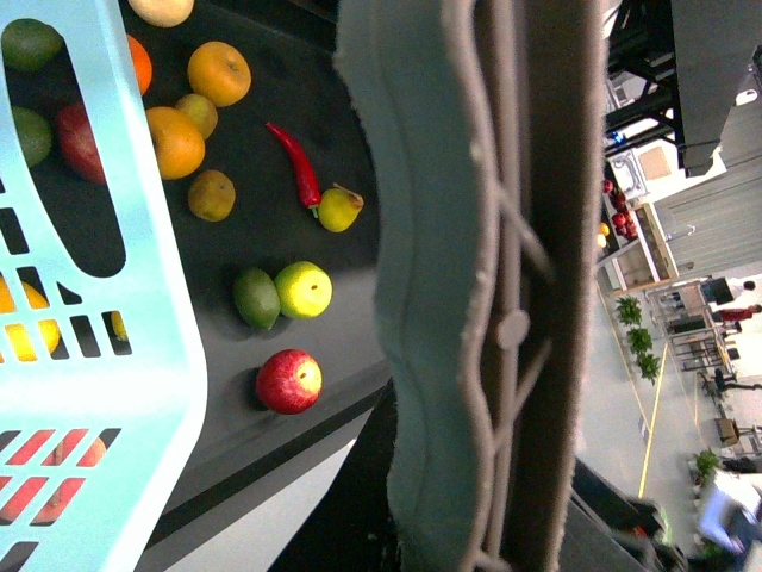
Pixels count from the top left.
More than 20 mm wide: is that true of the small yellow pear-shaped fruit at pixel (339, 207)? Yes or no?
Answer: yes
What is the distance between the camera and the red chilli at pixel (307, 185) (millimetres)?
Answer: It's 730 mm away.
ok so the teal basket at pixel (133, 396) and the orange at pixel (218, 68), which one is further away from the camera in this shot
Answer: The orange lies farther out.
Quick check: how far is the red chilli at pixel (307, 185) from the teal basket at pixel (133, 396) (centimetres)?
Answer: Estimated: 54.9 cm.
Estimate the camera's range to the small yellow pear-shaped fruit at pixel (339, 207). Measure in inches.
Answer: About 28.6 in.
